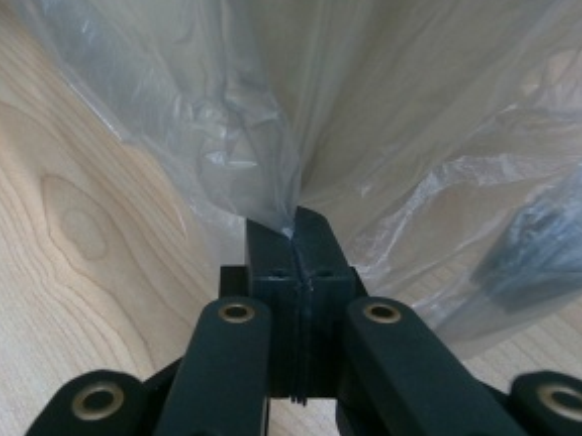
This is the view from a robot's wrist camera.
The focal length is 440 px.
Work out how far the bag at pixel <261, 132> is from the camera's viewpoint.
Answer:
114 mm
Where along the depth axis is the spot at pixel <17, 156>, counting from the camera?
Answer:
169 mm
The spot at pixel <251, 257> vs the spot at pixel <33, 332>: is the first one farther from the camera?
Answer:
no
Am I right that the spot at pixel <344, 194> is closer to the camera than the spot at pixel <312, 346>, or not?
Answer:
no
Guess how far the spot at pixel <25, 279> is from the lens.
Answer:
148 mm
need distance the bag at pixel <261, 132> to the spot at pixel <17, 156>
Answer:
119 mm
